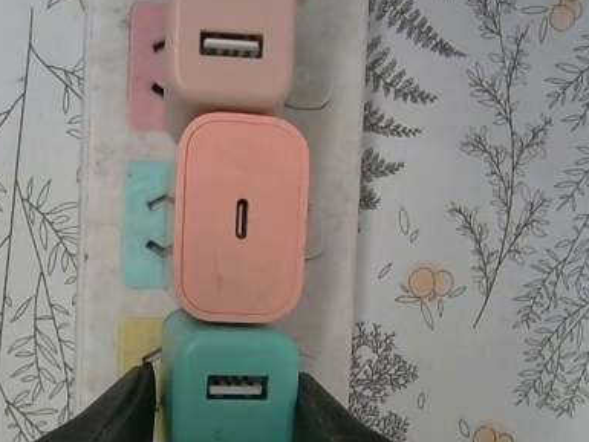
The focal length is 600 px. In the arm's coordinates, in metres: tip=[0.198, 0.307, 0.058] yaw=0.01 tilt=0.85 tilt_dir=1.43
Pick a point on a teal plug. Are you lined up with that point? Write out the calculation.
Teal plug: pixel (230, 441)
Going straight down, the gripper lands at: (219, 383)
Gap right in the picture: about -0.002 m
Gap up in the picture: about -0.008 m
Picture right, in the arm's axes = (cos(yaw), sin(yaw)) = (cos(0.01), sin(0.01)) = (1.000, 0.010)
Picture up, in the arm's axes = (-sin(yaw), cos(yaw)) = (-0.010, 1.000)
Move = gap right * picture right + gap up * picture up = -0.002 * (1.000, 0.010) + (-0.008) * (-0.010, 1.000) = (-0.002, -0.008) m
Goal = tip + move = (0.198, 0.307) + (-0.002, -0.008) = (0.196, 0.299) m
Distance to move = sqrt((-0.002)^2 + (-0.008)^2) = 0.008 m
Lined up (within 0.02 m)? 0.008 < 0.02, so yes
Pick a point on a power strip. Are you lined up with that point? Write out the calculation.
Power strip: pixel (334, 248)
Going straight down, the gripper lands at: (219, 383)
Gap right in the picture: about 0.035 m
Gap up in the picture: about 0.035 m
Picture right, in the arm's axes = (cos(yaw), sin(yaw)) = (cos(0.01), sin(0.01)) = (1.000, 0.010)
Picture up, in the arm's axes = (-sin(yaw), cos(yaw)) = (-0.010, 1.000)
Move = gap right * picture right + gap up * picture up = 0.035 * (1.000, 0.010) + 0.035 * (-0.010, 1.000) = (0.035, 0.035) m
Goal = tip + move = (0.198, 0.307) + (0.035, 0.035) = (0.233, 0.342) m
Distance to move = sqrt(0.035^2 + 0.035^2) = 0.049 m
Lined up (within 0.02 m)? 0.049 >= 0.02, so no
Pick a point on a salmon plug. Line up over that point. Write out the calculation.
Salmon plug: pixel (242, 217)
Going straight down, the gripper lands at: (219, 383)
Gap right in the picture: about 0.000 m
Gap up in the picture: about 0.038 m
Picture right, in the arm's axes = (cos(yaw), sin(yaw)) = (cos(0.01), sin(0.01)) = (1.000, 0.010)
Picture up, in the arm's axes = (-sin(yaw), cos(yaw)) = (-0.010, 1.000)
Move = gap right * picture right + gap up * picture up = 0.000 * (1.000, 0.010) + 0.038 * (-0.010, 1.000) = (0.000, 0.038) m
Goal = tip + move = (0.198, 0.307) + (0.000, 0.038) = (0.198, 0.345) m
Distance to move = sqrt(0.000^2 + 0.038^2) = 0.038 m
Lined up to begin with (within 0.02 m)? 0.038 >= 0.02, so no
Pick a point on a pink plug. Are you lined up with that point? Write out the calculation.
Pink plug: pixel (227, 19)
Going straight down, the gripper lands at: (219, 383)
Gap right in the picture: about -0.004 m
Gap up in the picture: about 0.076 m
Picture right, in the arm's axes = (cos(yaw), sin(yaw)) = (cos(0.01), sin(0.01)) = (1.000, 0.010)
Picture up, in the arm's axes = (-sin(yaw), cos(yaw)) = (-0.010, 1.000)
Move = gap right * picture right + gap up * picture up = -0.004 * (1.000, 0.010) + 0.076 * (-0.010, 1.000) = (-0.005, 0.076) m
Goal = tip + move = (0.198, 0.307) + (-0.005, 0.076) = (0.193, 0.383) m
Distance to move = sqrt((-0.005)^2 + 0.076^2) = 0.076 m
Lined up (within 0.02 m)? 0.076 >= 0.02, so no
